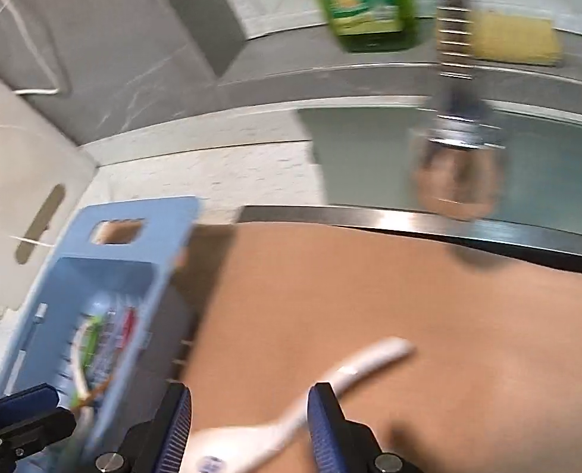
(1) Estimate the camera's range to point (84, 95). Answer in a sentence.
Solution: The distance between the lens and point (84, 95) is 433 millimetres.
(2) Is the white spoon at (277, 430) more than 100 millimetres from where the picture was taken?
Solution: Yes
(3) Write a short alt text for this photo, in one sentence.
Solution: A gripper's jaws near a white utensil on a brown surface beside a sink, with a container of utensils to the left.
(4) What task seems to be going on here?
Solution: Possibly picking up a utensil to put in the holder
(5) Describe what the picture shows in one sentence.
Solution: A slightly blurred wrist-camera view shows a white spoon-like utensil on a brown board, a blue-grey holder with colourful items in it, and a green bottle and yellow sponge behind a faucet.
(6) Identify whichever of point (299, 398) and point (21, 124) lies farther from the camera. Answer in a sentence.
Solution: Between point (299, 398) and point (21, 124), the greater distance from the camera belongs to point (21, 124).
